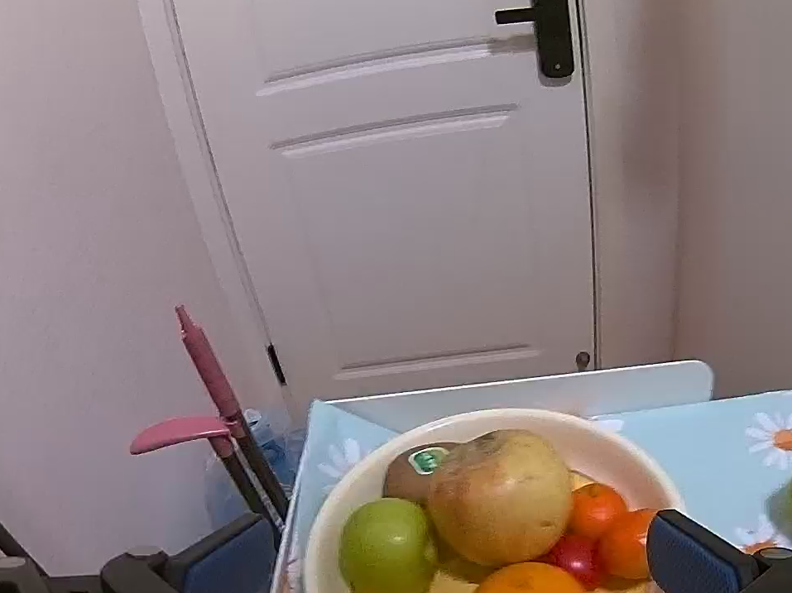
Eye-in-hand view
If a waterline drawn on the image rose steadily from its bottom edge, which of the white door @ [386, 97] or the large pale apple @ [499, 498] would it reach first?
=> the large pale apple
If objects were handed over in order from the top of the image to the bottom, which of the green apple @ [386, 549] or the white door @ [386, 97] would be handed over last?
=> the green apple
